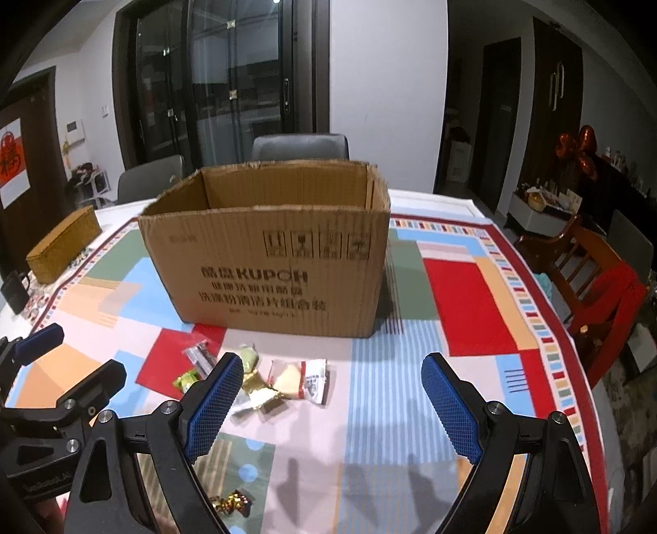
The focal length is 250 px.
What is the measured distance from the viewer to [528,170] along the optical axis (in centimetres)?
165.0

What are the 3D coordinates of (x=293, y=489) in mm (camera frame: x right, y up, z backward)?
(-31, -165, -152)

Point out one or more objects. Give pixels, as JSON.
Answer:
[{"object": "clear shiny pouch", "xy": [306, 379]}]

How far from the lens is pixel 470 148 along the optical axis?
2.64 metres

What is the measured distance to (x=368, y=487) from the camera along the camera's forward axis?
15.3cm

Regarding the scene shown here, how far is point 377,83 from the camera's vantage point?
94.9 centimetres

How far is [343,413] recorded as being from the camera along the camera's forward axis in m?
0.21

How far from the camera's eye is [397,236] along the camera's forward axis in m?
0.44

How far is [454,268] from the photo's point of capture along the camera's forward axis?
1.204ft

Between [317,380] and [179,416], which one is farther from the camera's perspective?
[317,380]

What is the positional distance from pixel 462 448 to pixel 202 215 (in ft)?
0.70

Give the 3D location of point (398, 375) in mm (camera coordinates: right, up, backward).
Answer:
(66, -92, -234)

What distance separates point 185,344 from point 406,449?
25.8 cm

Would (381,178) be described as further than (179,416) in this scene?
Yes

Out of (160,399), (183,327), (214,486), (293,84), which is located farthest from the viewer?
(293,84)

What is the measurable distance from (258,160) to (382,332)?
82.4 cm

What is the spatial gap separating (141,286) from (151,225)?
0.22 meters

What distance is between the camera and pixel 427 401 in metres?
0.21
